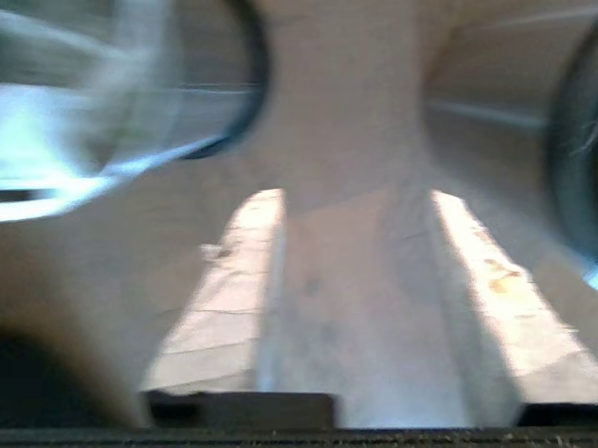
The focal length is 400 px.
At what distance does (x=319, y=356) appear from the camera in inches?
24.59

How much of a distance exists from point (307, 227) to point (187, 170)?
18.2cm

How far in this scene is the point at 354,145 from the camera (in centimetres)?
52.4

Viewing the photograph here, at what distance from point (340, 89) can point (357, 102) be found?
1.04 inches

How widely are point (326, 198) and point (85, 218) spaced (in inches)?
13.71

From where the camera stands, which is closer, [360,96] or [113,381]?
[360,96]

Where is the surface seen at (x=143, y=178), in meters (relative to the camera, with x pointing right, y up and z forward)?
(-0.214, 0.062, 0.571)

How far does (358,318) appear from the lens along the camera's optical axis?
59.8 cm

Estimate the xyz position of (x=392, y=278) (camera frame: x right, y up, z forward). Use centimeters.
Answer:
(13.5, -7.9, 57.4)

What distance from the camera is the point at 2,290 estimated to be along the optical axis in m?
0.646

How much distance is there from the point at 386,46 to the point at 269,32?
5.74 inches

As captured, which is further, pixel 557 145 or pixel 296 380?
pixel 296 380

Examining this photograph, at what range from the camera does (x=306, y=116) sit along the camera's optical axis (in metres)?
0.523

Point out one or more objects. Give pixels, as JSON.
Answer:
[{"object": "pale bag", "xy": [15, 124]}, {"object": "steel bin", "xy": [214, 74]}]

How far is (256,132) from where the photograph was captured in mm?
538

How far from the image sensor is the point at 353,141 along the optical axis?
1.716ft

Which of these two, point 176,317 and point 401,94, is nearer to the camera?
point 401,94

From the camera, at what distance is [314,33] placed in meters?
0.498
